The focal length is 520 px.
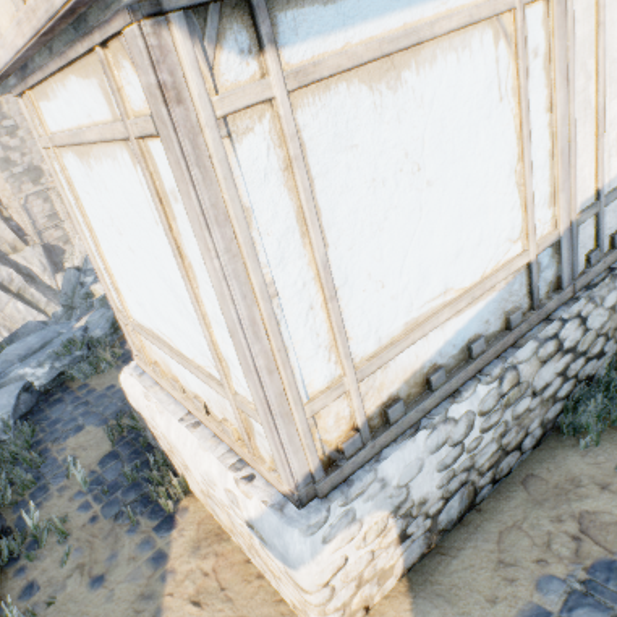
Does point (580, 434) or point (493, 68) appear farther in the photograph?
point (580, 434)

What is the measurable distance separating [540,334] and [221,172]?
3.18 metres

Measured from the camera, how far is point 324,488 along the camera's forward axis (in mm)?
3390

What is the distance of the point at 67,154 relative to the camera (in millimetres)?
3998

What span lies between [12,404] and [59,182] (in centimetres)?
395

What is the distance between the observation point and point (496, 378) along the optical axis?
415cm

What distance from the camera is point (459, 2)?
3.21 metres

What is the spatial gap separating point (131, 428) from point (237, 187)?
4.46 metres

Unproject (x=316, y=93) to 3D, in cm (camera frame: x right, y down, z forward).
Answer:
(3, -112, 272)

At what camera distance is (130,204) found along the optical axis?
3.33 m

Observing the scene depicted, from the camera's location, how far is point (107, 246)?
436cm

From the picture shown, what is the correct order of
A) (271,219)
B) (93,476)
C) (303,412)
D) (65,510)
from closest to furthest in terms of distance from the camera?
(271,219) < (303,412) < (65,510) < (93,476)

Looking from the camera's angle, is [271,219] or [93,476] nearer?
[271,219]

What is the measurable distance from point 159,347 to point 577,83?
3933mm

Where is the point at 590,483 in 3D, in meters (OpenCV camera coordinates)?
(2.18, 1.37, 4.31)

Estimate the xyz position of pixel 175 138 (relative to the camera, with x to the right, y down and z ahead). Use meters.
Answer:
(-0.61, -0.77, 2.29)

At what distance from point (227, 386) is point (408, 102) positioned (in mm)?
2081

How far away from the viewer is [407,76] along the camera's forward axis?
309 cm

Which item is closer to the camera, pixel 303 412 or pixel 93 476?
pixel 303 412

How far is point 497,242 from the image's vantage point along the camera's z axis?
403 centimetres

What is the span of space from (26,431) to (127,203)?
4.70 metres

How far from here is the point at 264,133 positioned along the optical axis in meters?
2.58

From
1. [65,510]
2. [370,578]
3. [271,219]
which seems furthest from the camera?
[65,510]
